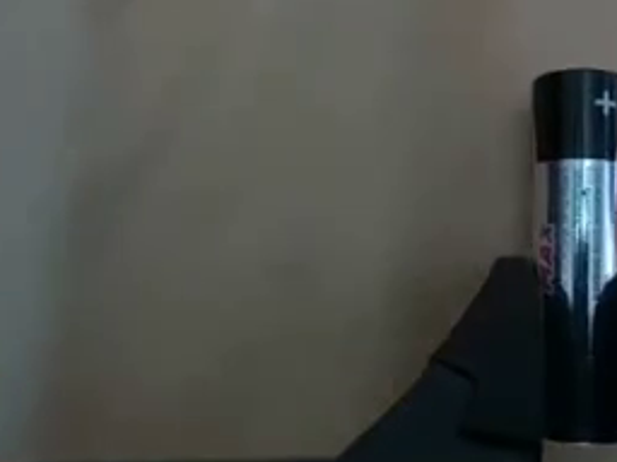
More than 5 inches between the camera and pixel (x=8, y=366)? no
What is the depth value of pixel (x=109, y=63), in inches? Roughly 4.4 inches.
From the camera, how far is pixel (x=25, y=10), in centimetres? Its depth is about 11.2 centimetres.
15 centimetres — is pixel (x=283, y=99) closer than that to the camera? yes
